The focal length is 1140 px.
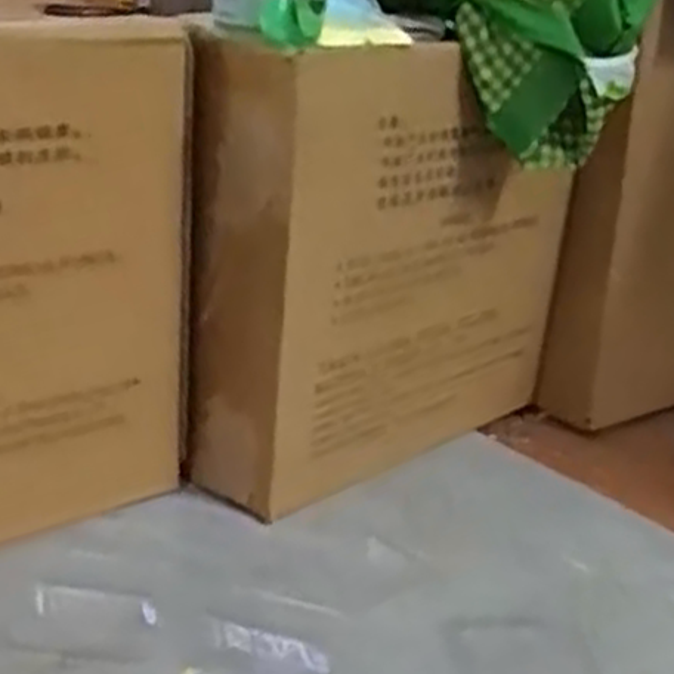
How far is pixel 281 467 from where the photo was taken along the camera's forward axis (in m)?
0.677

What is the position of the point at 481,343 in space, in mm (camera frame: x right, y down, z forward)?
(101, 5, 789)

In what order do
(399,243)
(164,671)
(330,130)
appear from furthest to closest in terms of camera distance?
(399,243)
(330,130)
(164,671)

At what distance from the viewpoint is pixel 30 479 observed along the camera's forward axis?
640mm

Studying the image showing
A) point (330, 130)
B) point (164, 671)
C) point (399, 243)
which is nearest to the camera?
point (164, 671)

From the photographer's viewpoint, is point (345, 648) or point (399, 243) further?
point (399, 243)

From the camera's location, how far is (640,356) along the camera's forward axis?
865 millimetres

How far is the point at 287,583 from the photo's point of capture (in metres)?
0.624

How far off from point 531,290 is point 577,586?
0.251 metres

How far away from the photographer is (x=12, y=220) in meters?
0.580

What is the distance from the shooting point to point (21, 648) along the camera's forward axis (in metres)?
0.556

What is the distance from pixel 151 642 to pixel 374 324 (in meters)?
0.233

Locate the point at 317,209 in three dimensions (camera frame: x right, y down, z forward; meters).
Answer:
(-0.011, -0.069, 0.616)

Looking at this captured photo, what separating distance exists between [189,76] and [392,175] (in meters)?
0.127

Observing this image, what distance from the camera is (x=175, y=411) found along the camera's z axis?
0.685 m

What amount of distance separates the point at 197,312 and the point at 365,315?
0.326 feet

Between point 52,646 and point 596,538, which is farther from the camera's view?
point 596,538

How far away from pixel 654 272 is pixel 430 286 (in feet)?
0.720

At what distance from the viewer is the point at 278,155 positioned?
23.89 inches

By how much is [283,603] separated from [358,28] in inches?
12.41

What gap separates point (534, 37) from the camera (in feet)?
2.083

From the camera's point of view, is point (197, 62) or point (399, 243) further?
point (399, 243)

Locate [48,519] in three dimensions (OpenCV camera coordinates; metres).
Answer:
(-0.163, 0.103, 0.656)
